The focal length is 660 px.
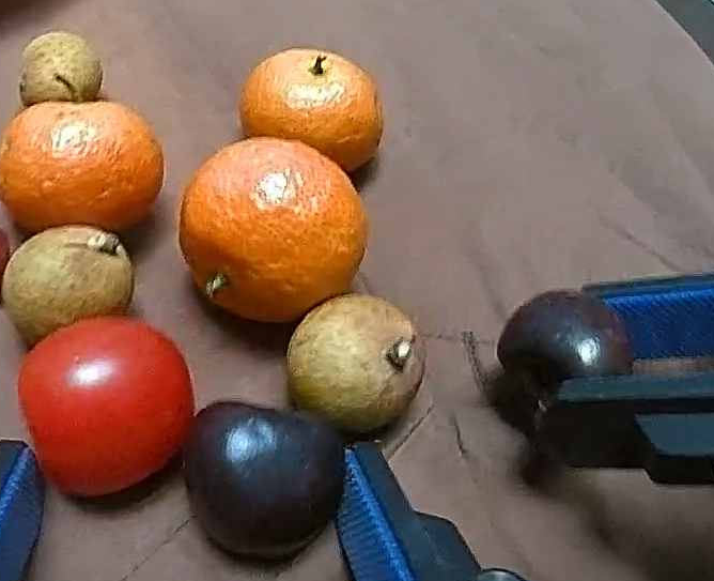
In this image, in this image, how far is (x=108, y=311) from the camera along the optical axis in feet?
0.439

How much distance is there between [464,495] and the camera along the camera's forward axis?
14.5 centimetres

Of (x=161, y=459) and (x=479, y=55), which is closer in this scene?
(x=161, y=459)

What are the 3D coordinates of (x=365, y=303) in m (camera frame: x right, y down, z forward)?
(0.002, 0.003, 0.143)

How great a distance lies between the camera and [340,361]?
13.4 centimetres

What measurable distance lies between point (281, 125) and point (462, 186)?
0.064 metres

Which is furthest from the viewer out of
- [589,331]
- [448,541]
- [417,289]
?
[417,289]

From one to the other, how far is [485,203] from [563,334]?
7.8cm

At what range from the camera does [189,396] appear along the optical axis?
128mm

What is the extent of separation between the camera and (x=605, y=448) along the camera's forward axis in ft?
0.410

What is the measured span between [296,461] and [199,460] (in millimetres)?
18

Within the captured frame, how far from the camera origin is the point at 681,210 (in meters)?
0.232

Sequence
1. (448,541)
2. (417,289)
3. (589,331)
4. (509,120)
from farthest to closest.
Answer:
(509,120), (417,289), (589,331), (448,541)

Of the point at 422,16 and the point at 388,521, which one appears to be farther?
the point at 422,16

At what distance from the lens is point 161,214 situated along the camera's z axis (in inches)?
6.86

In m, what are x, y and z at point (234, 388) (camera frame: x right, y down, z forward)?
(-0.028, 0.023, 0.149)

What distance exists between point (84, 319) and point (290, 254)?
4.5 cm

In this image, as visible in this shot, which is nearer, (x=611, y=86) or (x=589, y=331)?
(x=589, y=331)

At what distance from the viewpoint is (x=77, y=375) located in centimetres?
11.2

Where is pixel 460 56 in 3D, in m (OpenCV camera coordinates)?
(0.046, -0.094, 0.257)

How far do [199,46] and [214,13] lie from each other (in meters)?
0.026

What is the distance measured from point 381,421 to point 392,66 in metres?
0.151

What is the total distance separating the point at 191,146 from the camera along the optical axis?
0.631ft
